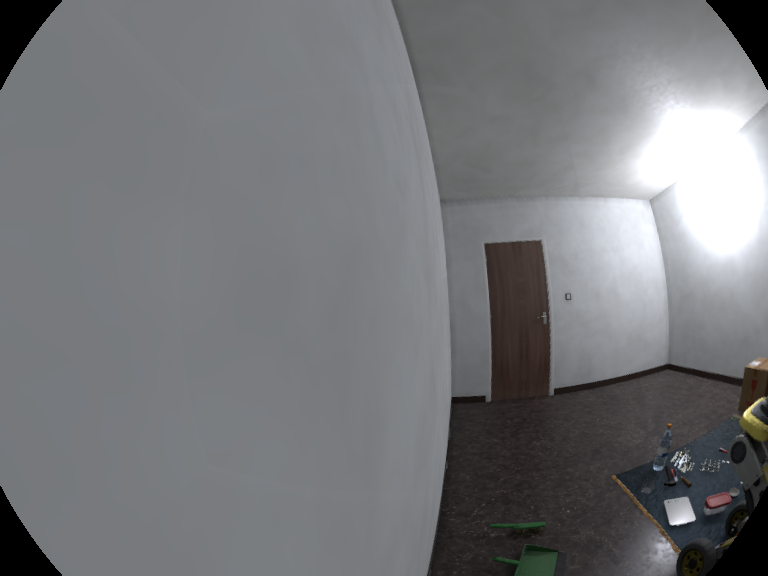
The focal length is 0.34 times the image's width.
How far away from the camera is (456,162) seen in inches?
90.93

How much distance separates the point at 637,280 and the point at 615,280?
443 millimetres

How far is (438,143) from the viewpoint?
201.4cm

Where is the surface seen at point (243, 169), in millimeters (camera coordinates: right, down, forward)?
(-43, -37, 66)

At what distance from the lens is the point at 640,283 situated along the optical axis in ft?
7.79

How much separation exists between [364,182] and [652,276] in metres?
4.43

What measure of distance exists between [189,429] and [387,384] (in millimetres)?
179

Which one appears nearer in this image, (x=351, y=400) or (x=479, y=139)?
(x=351, y=400)

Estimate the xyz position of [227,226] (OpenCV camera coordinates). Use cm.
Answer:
(-4.3, -1.7, 6.2)

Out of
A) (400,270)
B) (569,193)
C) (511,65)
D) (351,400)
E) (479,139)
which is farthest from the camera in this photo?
(569,193)

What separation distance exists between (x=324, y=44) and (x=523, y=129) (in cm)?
231.2

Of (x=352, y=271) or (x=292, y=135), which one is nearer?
(x=292, y=135)

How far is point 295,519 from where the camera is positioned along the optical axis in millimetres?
68

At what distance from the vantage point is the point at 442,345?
43.85 inches

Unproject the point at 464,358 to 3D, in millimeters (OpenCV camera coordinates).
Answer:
(983, 861, 2997)

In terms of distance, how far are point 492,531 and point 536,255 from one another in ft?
9.80

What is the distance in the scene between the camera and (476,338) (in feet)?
9.79

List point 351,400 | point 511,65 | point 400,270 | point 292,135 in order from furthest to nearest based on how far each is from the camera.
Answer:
point 511,65, point 400,270, point 351,400, point 292,135

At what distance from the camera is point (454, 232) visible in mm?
3191

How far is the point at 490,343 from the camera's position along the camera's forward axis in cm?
293.5

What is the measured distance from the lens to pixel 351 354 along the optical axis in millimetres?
141

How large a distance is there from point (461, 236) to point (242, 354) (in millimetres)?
3331

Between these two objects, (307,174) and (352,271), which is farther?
(352,271)
